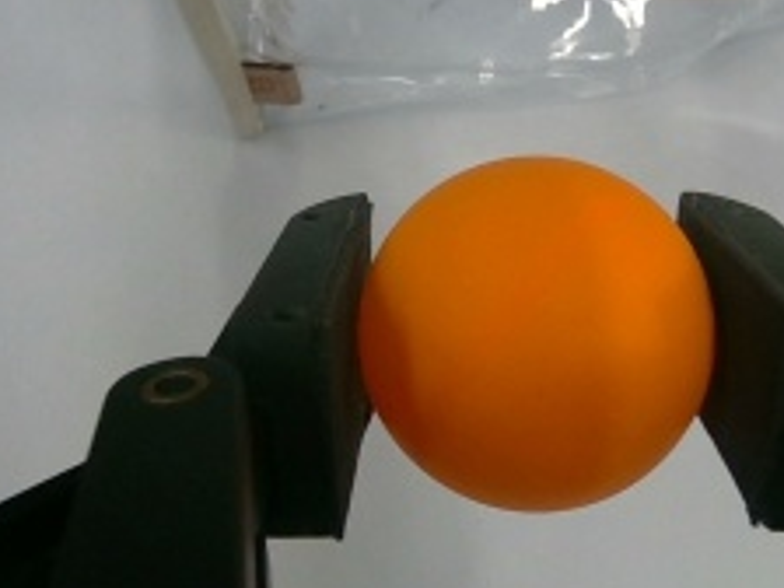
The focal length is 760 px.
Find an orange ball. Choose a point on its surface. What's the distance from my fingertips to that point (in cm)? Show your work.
Where the fingertips would meet: pixel (531, 316), depth ≈ 11.2 cm
Orange ball: pixel (533, 330), depth ≈ 8.4 cm
Forward = object depth - fingertip depth = 8.4 - 11.2 = -2.8 cm
Right of the fingertips ≈ -0.2 cm
Down from the fingertips ≈ 0.0 cm
Distance = √(forward² + right² + down²) = √((-2.8)² + (-0.2)² + 0.0²) = 2.8 cm
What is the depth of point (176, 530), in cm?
5.6
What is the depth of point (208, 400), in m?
0.071
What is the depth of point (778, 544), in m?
0.294
